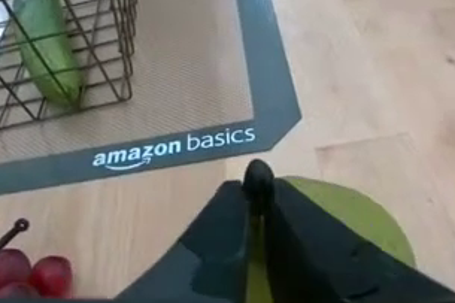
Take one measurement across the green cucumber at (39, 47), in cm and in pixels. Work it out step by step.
Actual size ≈ 3.3 cm
Opposite edges: (19, 53), (68, 40)
Size in pixels = √((68 − 19)² + (53 − 40)²) = 51 px
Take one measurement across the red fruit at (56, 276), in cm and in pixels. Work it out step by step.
Actual size ≈ 1.7 cm
Opposite edges: (32, 274), (72, 278)
Size in pixels = √((72 − 32)² + (278 − 274)²) = 40 px
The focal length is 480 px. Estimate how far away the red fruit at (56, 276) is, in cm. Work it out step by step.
Depth = focal length × actual size / size in pixels = 480 × 1.7 / 40 = 20.4 cm
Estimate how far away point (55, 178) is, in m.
0.268
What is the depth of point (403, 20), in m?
0.308
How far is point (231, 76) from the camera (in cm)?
30.2
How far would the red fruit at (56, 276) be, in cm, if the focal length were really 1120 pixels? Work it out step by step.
Depth = focal length × actual size / size in pixels = 1120 × 1.7 / 40 = 47.6 cm
